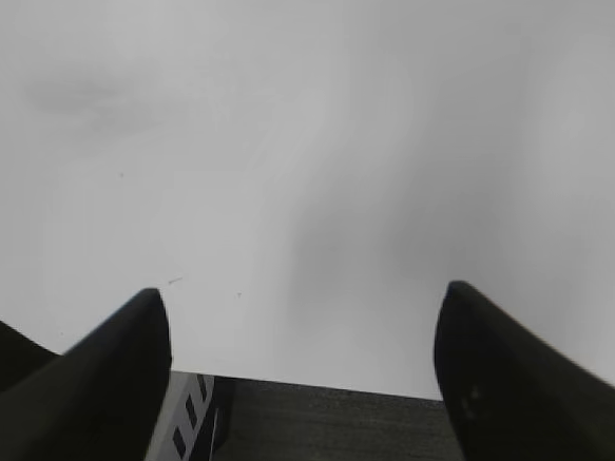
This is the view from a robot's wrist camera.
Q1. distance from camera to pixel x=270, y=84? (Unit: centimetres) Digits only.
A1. 22.1

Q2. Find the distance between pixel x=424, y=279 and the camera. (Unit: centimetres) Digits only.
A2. 25.0

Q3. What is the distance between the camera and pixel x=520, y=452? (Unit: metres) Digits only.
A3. 0.082

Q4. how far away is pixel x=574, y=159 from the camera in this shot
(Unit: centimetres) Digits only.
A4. 23.3

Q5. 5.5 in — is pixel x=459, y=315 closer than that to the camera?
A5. yes

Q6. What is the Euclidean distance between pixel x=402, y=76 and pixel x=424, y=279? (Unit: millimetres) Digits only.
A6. 95

